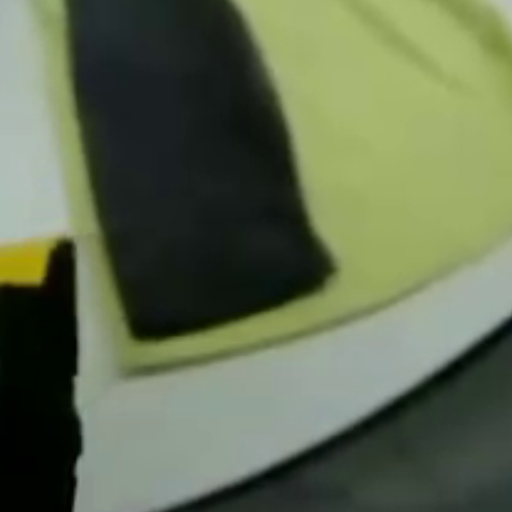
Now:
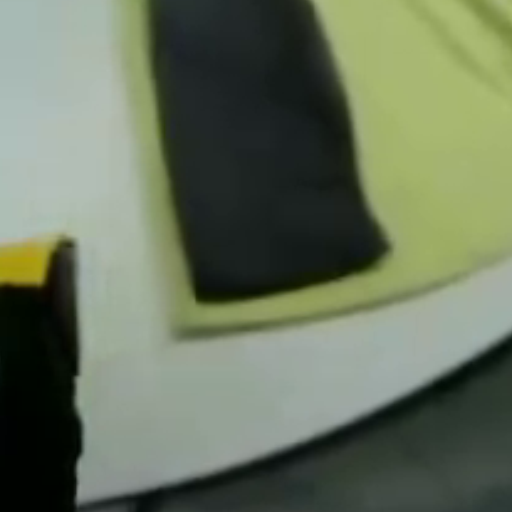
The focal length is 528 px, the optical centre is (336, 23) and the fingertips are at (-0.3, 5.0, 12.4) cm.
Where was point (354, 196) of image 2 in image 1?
[296, 219]
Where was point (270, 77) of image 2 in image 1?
[200, 101]
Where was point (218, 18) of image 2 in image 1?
[144, 40]
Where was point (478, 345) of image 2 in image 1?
[427, 367]
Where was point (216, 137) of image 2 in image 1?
[144, 168]
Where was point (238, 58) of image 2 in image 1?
[166, 82]
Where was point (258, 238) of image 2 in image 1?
[195, 271]
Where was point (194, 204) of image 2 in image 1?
[125, 241]
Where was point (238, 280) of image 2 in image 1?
[177, 316]
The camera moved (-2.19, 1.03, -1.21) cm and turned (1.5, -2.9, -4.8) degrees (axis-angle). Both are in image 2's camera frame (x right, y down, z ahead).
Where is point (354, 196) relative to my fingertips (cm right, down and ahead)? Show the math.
Match in image 1: (296, 219)
Lens distortion: too large to triangulate
Estimated depth ≈ 22.6 cm
Right of the camera ≈ 0.8 cm
Down from the camera ≈ 7.7 cm
Offset = (right, down, depth) − fingertips = (0.8, 7.7, 22.6) − (-0.3, 5.0, 12.4) = (1.1, 2.7, 10.2) cm
Is that point where the fingertips would close? no
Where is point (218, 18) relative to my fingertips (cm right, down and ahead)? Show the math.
Match in image 1: (144, 40)
Lens distortion: too large to triangulate
Estimated depth ≈ 24.7 cm
Right of the camera = (x − centre x) × depth / focal length = (218 − 336) × 24.7 / 528 = -5.5 cm
Down from the camera = (y − centre y) × depth / focal length = (18 − 23) × 24.7 / 528 = -0.2 cm
Offset = (right, down, depth) − fingertips = (-5.5, -0.2, 24.7) − (-0.3, 5.0, 12.4) = (-5.2, -5.2, 12.3) cm
Is that point where the fingertips would close? no
